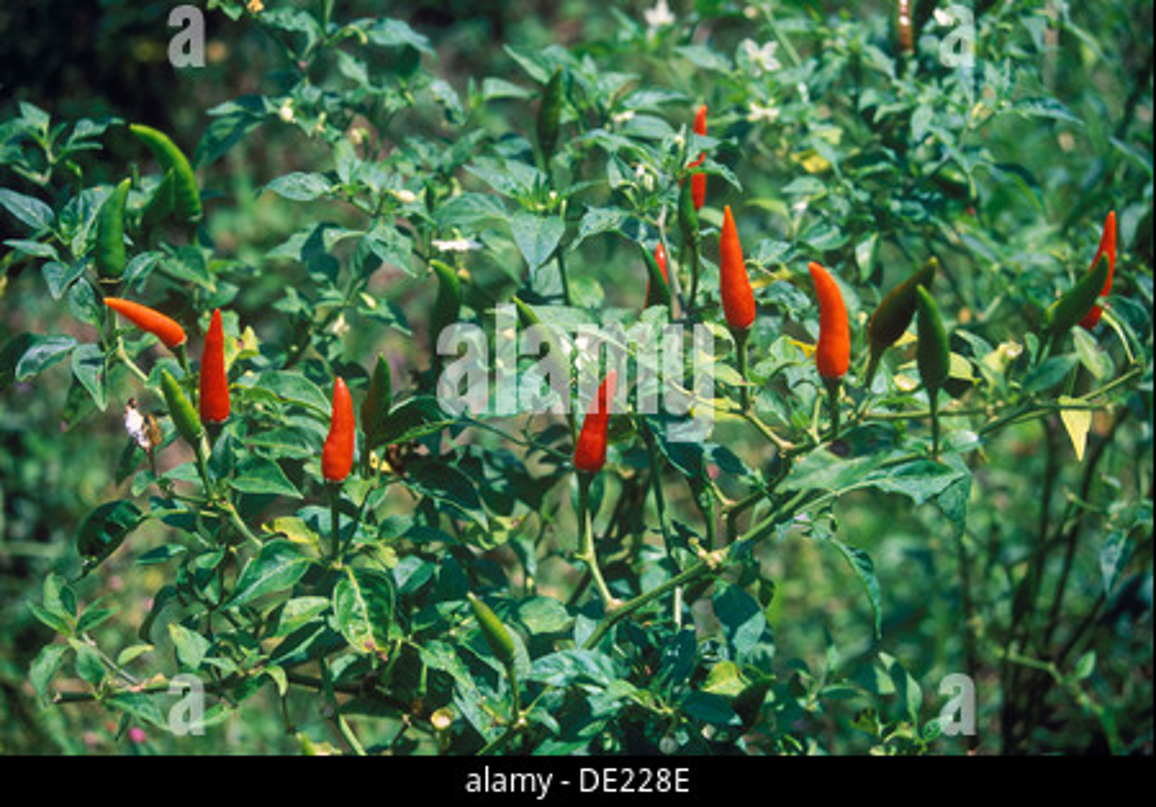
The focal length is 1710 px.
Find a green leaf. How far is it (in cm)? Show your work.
Position in the image: (864, 579)
Endpoints: (833, 538), (882, 633)
Span in pixels = √((882 - 833)² + (633 - 538)²) = 107 px
Real span ≈ 3.0 cm
Distance = focal length × real span / span in pixels = 1710 × 3.0 / 107 = 47.9 cm
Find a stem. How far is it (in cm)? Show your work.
Position in the image: (589, 538)
Endpoints: (579, 474), (607, 607)
Span in pixels = √((607 - 579)² + (607 - 474)²) = 136 px
Real span ≈ 4.0 cm
Distance = focal length × real span / span in pixels = 1710 × 4.0 / 136 = 50.3 cm
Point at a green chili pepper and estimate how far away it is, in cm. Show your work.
Position in the image: (931, 355)
Endpoints: (926, 289), (938, 453)
Span in pixels = √((938 - 926)² + (453 - 289)²) = 164 px
Real span ≈ 4.2 cm
Distance = focal length × real span / span in pixels = 1710 × 4.2 / 164 = 43.8 cm
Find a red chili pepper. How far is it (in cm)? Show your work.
Position in the image: (733, 278)
Endpoints: (725, 206), (741, 330)
Span in pixels = √((741 - 725)² + (330 - 206)²) = 125 px
Real span ≈ 3.4 cm
Distance = focal length × real span / span in pixels = 1710 × 3.4 / 125 = 46.5 cm
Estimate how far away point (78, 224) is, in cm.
50.1
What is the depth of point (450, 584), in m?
0.506
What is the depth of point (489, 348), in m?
0.539
